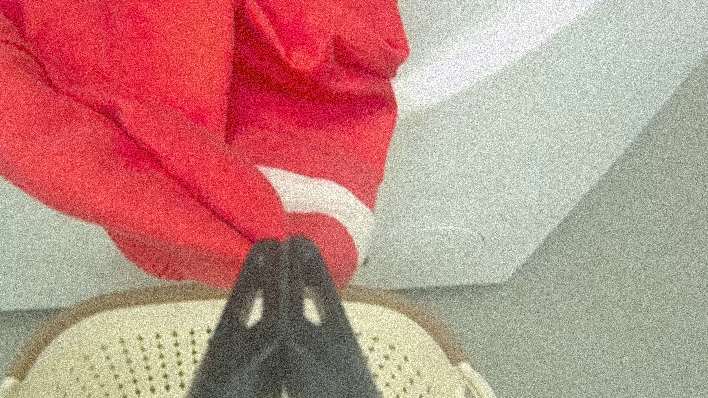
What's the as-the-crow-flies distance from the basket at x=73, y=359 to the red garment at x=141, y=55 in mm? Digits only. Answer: 266
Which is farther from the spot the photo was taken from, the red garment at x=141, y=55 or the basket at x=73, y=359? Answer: basket
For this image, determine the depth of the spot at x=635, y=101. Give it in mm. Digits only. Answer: 370
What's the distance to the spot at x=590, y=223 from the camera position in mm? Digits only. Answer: 690
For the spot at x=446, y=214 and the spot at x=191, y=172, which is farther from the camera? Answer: spot at x=446, y=214
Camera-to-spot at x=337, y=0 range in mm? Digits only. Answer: 237
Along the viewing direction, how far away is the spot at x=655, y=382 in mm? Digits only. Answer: 573
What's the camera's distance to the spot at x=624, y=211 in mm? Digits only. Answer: 712
